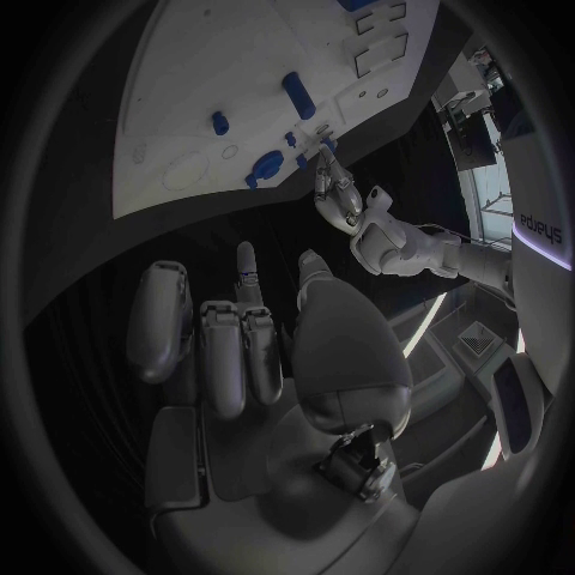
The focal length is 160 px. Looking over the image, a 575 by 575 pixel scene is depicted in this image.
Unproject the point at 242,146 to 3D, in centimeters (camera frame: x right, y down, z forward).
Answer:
(-5.7, -15.4, 18.3)

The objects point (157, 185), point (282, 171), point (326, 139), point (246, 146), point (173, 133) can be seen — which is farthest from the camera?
point (282, 171)

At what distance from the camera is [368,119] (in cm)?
25.7

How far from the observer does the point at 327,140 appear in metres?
0.260

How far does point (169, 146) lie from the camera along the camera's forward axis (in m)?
0.108

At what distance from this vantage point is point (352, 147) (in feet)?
1.353

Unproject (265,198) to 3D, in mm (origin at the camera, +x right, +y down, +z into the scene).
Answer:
(-58, -222, 469)

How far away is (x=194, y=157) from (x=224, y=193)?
0.144 metres

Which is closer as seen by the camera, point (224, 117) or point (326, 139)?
point (224, 117)

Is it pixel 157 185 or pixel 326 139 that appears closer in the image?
pixel 157 185

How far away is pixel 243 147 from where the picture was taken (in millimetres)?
187

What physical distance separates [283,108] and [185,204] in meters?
0.196

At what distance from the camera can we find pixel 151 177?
0.123 m

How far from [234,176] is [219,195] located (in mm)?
58

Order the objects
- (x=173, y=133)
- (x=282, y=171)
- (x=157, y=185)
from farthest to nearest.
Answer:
(x=282, y=171) → (x=157, y=185) → (x=173, y=133)

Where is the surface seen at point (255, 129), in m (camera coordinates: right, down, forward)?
(-0.033, -0.148, 0.153)

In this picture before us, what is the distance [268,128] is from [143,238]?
251 millimetres

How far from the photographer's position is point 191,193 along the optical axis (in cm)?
20.4

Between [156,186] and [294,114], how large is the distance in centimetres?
19.1

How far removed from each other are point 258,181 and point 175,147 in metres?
0.229

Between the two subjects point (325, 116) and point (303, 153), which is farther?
point (303, 153)

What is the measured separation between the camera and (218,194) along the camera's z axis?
27.4 cm

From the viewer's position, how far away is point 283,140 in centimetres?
22.2
